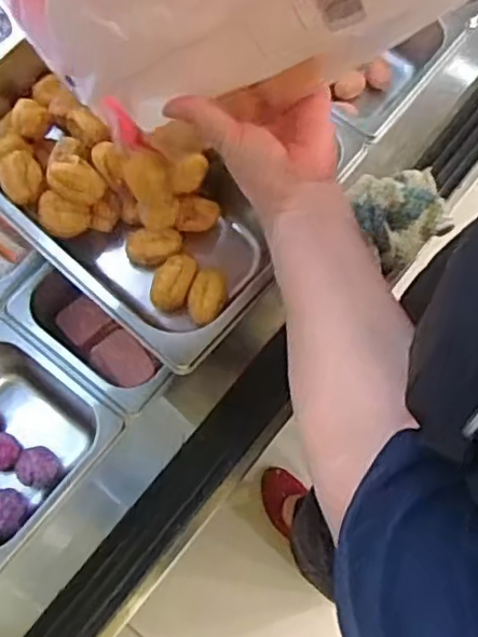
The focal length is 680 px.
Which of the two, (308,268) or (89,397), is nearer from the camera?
(308,268)

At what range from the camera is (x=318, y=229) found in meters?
0.445

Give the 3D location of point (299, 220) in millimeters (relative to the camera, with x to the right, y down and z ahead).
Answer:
(38, -62, 448)

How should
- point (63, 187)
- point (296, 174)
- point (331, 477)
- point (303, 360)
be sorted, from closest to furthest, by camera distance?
point (331, 477), point (303, 360), point (296, 174), point (63, 187)

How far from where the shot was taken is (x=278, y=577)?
1284 mm

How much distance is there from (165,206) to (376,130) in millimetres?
245

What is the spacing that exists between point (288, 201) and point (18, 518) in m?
0.358

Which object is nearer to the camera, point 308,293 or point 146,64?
point 146,64

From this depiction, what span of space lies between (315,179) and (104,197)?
200mm

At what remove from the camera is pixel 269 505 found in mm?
1323

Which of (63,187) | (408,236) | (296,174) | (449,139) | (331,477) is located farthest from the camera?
(449,139)

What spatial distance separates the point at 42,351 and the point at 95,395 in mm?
64

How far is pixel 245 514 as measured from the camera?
1.313m

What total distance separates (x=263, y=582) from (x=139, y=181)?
0.969 m

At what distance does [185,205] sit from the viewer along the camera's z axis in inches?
23.34

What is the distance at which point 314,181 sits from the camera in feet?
1.520

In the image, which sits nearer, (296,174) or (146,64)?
(146,64)

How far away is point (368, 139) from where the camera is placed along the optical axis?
684 millimetres

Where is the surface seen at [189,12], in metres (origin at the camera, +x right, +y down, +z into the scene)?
(-0.027, -0.157, 0.363)

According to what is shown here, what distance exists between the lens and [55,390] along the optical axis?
0.624 meters

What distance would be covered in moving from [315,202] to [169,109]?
112mm

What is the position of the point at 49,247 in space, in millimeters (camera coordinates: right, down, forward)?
(-155, -57, 547)

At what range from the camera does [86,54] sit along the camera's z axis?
1.233 feet
